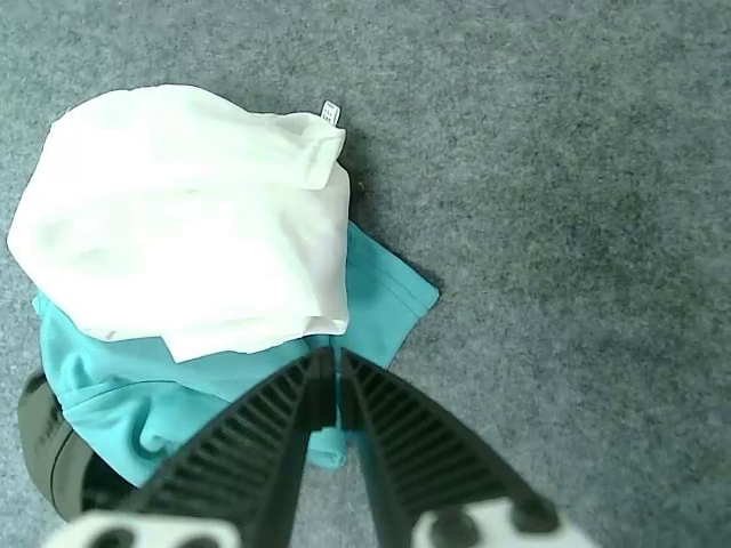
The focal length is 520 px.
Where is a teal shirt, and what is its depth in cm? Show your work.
Position in the image: (133, 402)
Opposite edges: (57, 396), (424, 314)
Size in pixels = sqrt((424 - 57)^2 + (396 - 314)^2) = 376 px
Actual size ≈ 17.7 cm
Depth = focal length * actual size / size in pixels = 520 * 17.7 / 376 = 24.5 cm
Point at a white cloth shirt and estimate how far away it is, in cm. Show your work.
Position in the image: (181, 216)
Opposite edges: (177, 360), (179, 86)
Size in pixels = sqrt((179 - 177)^2 + (360 - 86)^2) = 274 px
Actual size ≈ 12.1 cm
Depth = focal length * actual size / size in pixels = 520 * 12.1 / 274 = 23.0 cm
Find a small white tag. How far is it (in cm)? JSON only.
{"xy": [331, 111], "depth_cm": 27.5}
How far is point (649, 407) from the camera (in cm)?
26.7
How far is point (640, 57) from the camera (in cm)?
26.2
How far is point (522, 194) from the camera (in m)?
0.269
